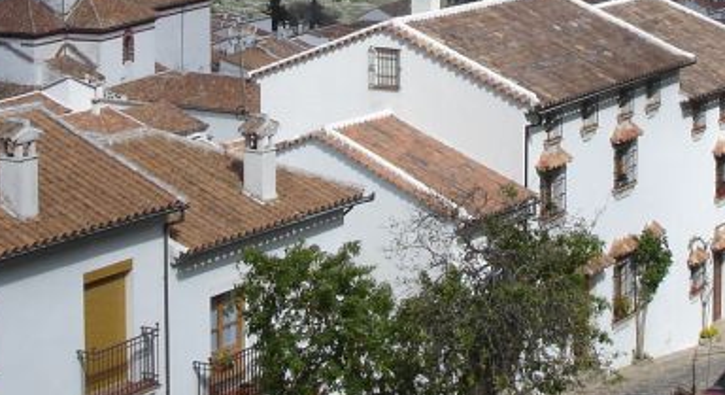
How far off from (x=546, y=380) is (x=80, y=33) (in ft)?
122

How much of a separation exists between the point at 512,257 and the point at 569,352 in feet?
11.1

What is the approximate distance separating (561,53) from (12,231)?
42.0 feet

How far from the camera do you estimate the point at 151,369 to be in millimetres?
20419

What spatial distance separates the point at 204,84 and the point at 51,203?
2740 centimetres

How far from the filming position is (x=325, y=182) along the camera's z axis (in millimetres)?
23788

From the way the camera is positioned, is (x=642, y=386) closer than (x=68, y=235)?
No

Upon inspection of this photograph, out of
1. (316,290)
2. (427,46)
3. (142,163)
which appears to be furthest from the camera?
(427,46)

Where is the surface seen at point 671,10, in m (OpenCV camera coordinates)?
(5.90, -3.57, 35.49)

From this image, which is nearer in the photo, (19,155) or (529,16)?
(19,155)

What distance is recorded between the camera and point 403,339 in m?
18.2

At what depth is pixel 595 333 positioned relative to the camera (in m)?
19.5

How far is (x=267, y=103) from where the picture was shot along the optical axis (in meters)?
29.6

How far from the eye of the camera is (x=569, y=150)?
92.5 ft

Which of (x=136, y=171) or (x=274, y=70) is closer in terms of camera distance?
(x=136, y=171)

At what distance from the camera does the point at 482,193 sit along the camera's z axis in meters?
25.7

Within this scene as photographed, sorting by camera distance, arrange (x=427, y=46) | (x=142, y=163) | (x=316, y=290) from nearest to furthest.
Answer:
(x=316, y=290)
(x=142, y=163)
(x=427, y=46)

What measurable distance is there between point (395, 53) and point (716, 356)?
25.6 feet

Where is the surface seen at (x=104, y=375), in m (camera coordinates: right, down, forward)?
(-2.70, 1.86, 19.90)

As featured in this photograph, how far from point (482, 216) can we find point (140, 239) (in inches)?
155

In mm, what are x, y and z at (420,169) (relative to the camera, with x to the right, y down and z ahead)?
(791, -389, 25705)

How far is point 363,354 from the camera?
18411 mm

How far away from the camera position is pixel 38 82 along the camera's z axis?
172 ft
